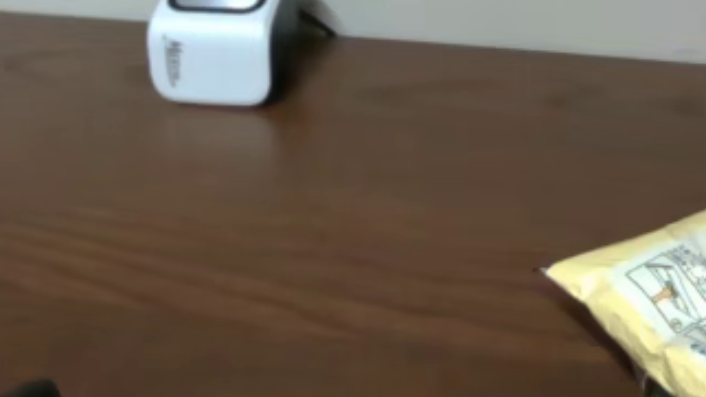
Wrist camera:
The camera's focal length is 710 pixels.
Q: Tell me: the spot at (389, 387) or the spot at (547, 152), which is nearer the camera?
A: the spot at (389, 387)
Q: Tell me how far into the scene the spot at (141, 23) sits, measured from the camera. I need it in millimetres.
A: 661 millimeters
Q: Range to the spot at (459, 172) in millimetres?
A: 438 millimeters
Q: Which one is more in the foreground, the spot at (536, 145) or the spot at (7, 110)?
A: the spot at (536, 145)
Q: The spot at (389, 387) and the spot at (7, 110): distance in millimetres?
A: 376 millimeters
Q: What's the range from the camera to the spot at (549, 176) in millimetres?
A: 431 millimeters
